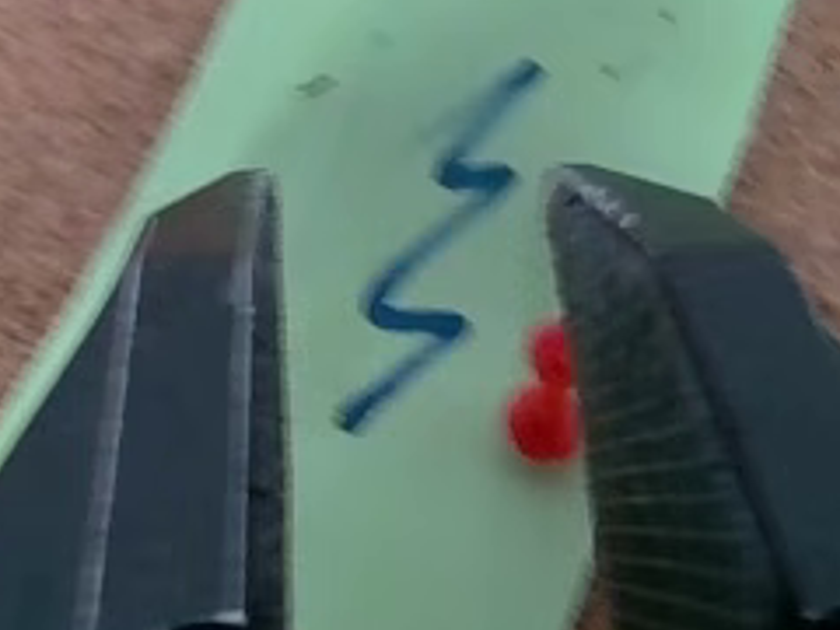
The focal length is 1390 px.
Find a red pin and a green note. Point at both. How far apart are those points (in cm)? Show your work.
Red pin: pixel (537, 393), depth: about 12.0 cm
Green note: pixel (425, 229), depth: about 13.0 cm
Offset in the image plane: about 1.6 cm
Depth offset = 13.0 - 12.0 = 1.0 cm
Distance = sqrt(offset in the image plane^2 + depth offset^2) = sqrt(1.6^2 + 1.0^2) = 1.9 cm
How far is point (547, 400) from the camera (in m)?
0.120
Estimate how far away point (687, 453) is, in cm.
7.0
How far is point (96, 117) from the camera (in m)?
0.141
